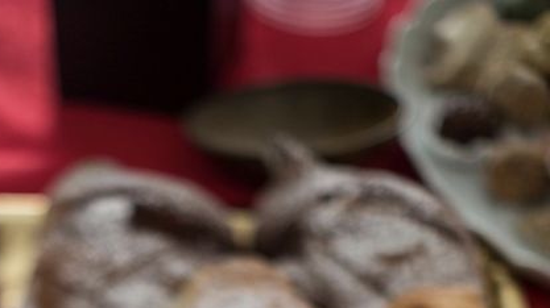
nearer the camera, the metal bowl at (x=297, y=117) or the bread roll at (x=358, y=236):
bread roll
